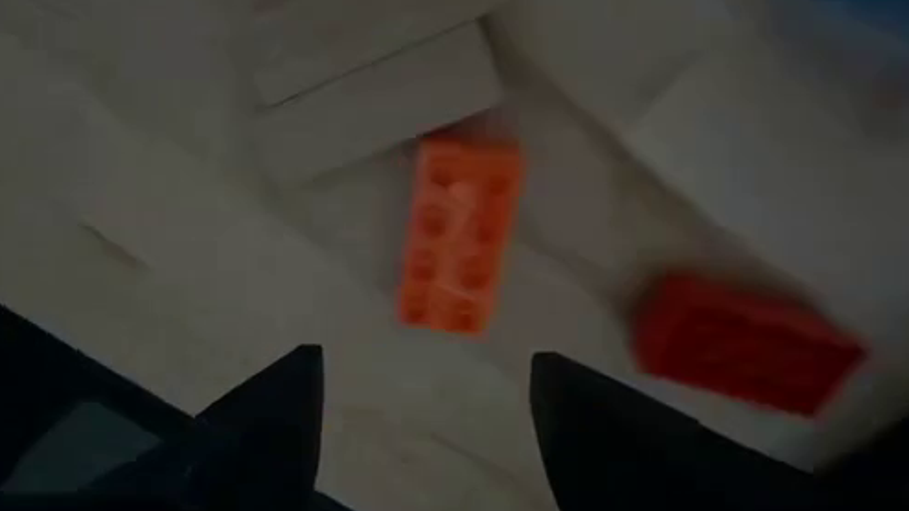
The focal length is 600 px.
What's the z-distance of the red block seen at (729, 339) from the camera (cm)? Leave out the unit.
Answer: 19.3
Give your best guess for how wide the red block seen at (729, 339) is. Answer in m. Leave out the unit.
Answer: 0.035
